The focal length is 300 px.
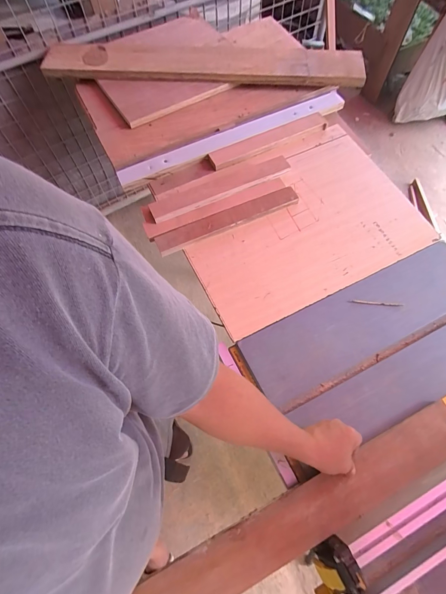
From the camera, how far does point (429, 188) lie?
1.658 meters

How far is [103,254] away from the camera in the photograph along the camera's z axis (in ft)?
0.541

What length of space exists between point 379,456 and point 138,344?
499 mm

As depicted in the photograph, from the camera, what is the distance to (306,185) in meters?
0.768

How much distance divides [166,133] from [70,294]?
84.5 centimetres

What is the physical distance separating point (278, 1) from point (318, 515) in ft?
5.068

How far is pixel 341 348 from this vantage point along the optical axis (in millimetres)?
596

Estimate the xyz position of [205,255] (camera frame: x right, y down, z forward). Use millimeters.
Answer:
(-37, -88, 698)

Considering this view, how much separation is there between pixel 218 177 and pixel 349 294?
42.0cm

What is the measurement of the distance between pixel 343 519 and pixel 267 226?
0.601m

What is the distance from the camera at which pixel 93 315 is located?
165mm

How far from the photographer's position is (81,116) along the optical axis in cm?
110.7

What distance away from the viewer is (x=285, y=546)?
440 mm

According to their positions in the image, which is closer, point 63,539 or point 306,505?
point 63,539

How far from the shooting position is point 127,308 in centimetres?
18.6

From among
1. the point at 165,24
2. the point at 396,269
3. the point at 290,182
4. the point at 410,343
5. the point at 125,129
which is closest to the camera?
the point at 410,343

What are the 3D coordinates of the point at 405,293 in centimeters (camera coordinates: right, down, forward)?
(39.4, -0.3, 63.3)

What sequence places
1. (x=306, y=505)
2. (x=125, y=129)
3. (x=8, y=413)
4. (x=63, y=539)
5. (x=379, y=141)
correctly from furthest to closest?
(x=379, y=141), (x=125, y=129), (x=306, y=505), (x=63, y=539), (x=8, y=413)

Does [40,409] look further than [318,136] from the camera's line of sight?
No

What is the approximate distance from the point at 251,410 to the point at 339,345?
0.301 m

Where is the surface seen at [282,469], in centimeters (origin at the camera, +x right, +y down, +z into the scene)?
(11.1, 32.2, 52.4)

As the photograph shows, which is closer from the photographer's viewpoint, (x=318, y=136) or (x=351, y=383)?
(x=351, y=383)

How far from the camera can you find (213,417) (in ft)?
1.182
